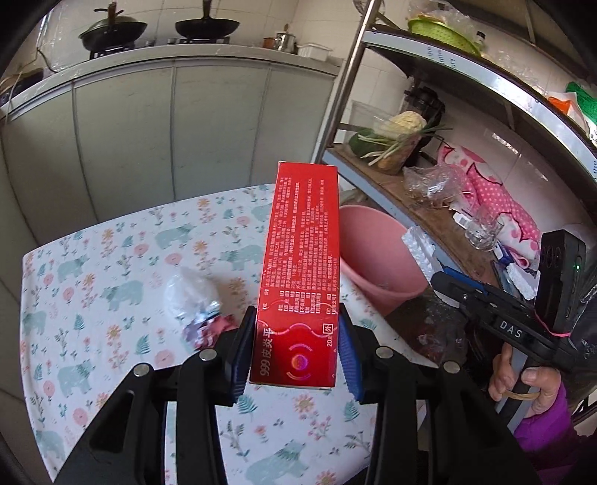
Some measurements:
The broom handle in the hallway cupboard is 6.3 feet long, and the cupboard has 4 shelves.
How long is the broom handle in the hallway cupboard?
6.3 feet

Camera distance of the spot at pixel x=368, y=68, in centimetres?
76

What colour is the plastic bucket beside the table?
The bucket is pink.

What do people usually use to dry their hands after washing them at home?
A towel

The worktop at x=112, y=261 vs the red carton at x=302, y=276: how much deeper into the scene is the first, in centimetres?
14

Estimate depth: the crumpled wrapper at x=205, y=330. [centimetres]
20

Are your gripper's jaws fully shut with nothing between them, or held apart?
Held apart

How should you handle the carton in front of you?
Grip it gently by its sides so the thin card doesn't get crushed.

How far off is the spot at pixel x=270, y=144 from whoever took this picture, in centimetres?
105

